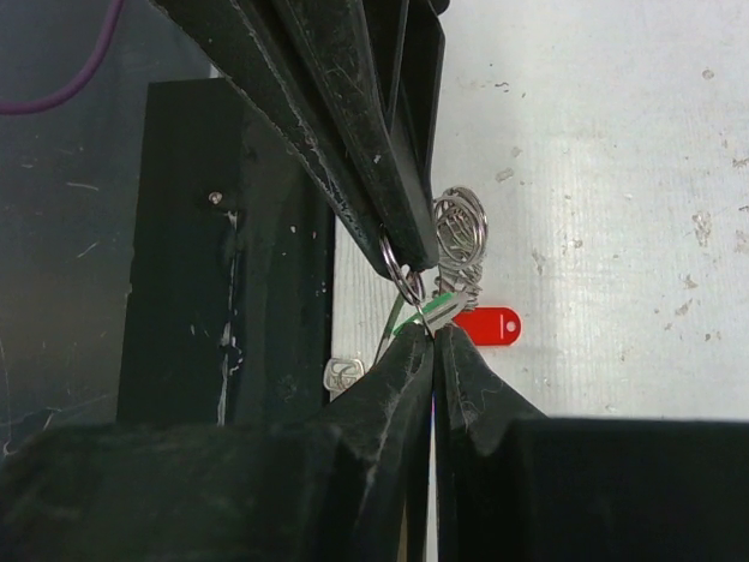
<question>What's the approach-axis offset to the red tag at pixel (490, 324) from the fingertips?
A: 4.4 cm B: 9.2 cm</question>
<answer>B: 9.2 cm</answer>
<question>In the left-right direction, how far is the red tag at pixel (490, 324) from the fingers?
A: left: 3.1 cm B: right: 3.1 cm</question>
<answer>B: right: 3.1 cm</answer>
